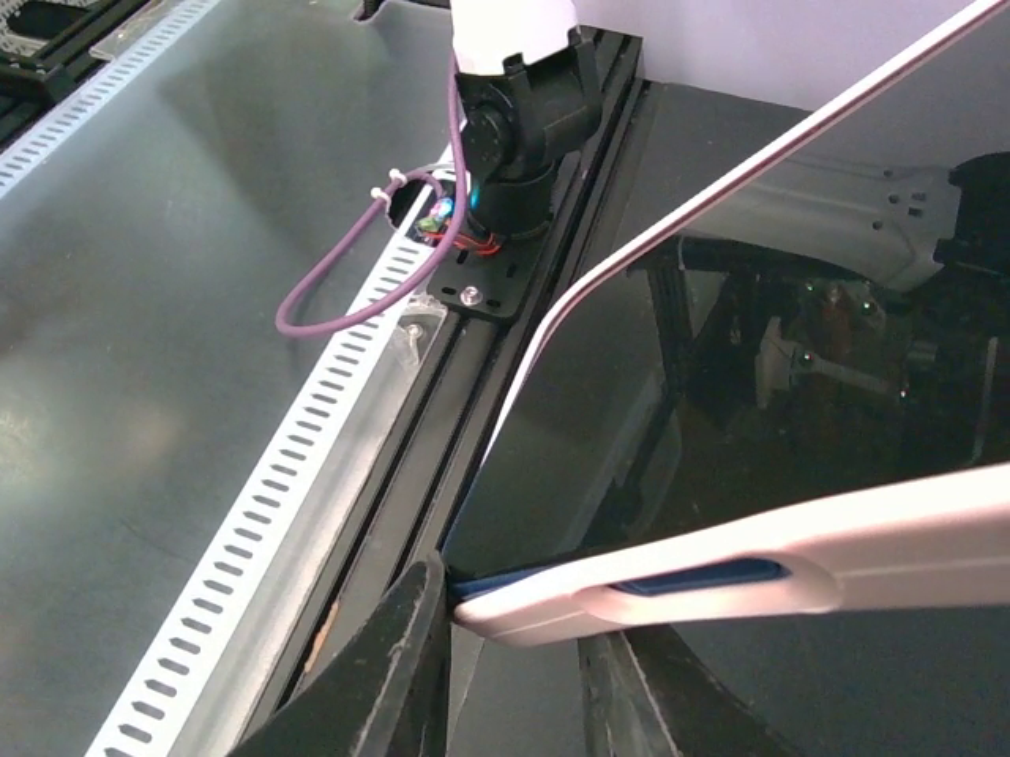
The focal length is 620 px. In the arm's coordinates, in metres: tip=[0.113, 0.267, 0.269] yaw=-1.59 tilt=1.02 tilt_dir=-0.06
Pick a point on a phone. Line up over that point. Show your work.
Phone: at (815, 361)
Where the gripper would land: (516, 595)
Error right in the image ≈ 0.030 m
Error up in the image ≈ 0.014 m
Image right, in the arm's axes = (cos(yaw), sin(yaw)) = (cos(-1.59), sin(-1.59)) = (-0.019, -1.000)
Image up, in the arm's axes = (-sin(yaw), cos(yaw)) = (1.000, -0.019)
Move = error right · image right + error up · image up = 0.030 · (-0.019, -1.000) + 0.014 · (1.000, -0.019) = (0.013, -0.030) m
Target = tip + move = (0.113, 0.267) + (0.013, -0.030) = (0.126, 0.237) m
Length of the move = √(0.013² + (-0.030)²) = 0.033 m
Lined up before moving (within 0.02 m)? 0.033 ≥ 0.02, so no
